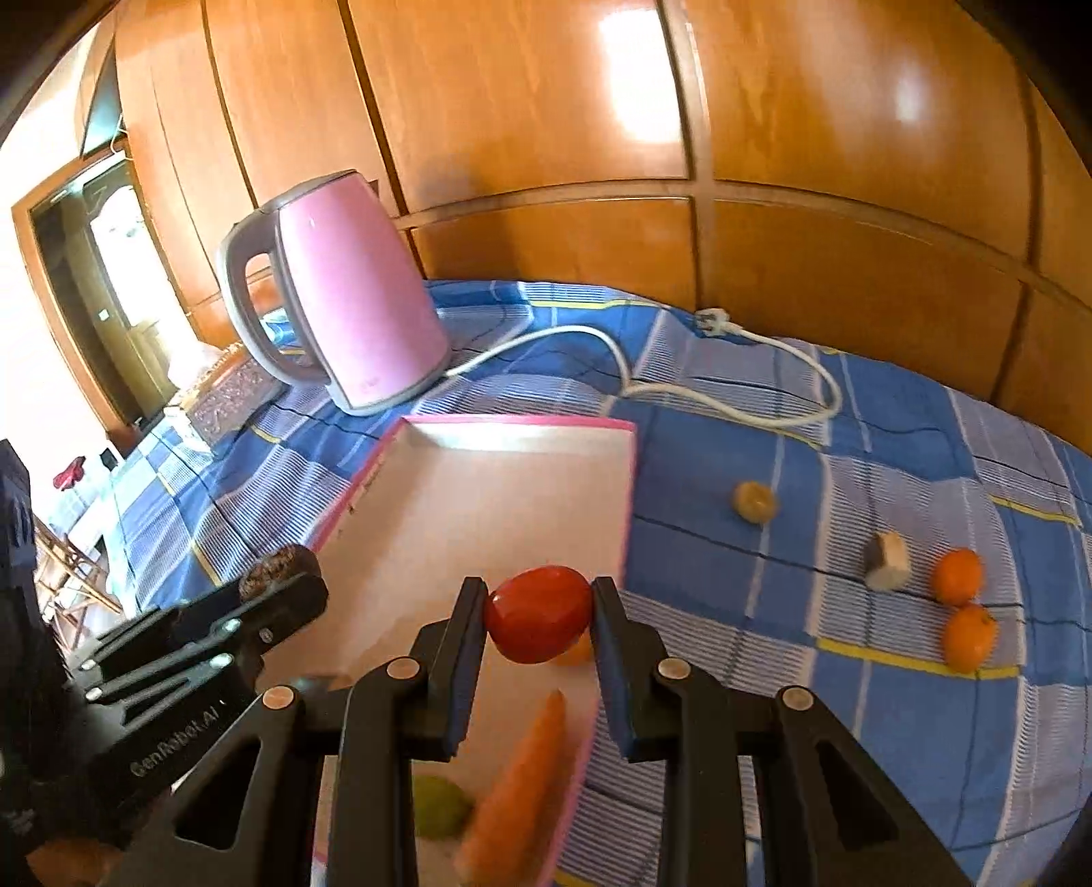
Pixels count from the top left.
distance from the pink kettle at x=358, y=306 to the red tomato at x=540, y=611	13 inches.
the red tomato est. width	1 inch.
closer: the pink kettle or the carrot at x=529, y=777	The carrot.
